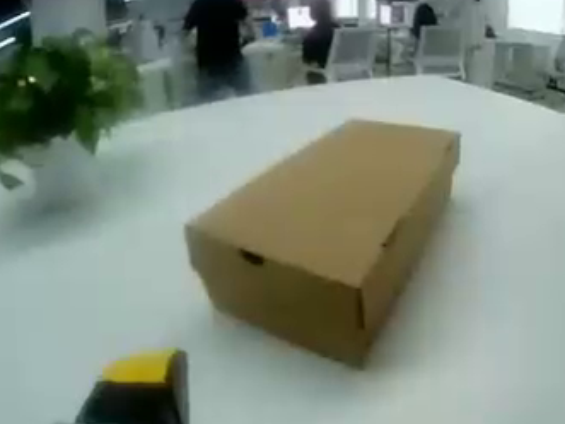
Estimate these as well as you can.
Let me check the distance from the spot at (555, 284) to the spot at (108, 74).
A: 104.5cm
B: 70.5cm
B: 70.5cm
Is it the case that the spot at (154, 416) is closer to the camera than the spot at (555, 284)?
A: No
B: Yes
B: Yes
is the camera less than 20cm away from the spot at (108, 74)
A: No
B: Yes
A: No
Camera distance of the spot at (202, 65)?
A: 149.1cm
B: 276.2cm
B: 276.2cm
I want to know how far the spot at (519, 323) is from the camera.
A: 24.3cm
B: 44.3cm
A: 24.3cm
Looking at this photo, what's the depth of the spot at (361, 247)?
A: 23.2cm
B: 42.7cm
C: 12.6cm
A: 23.2cm
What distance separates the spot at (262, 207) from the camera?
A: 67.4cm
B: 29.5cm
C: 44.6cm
B: 29.5cm
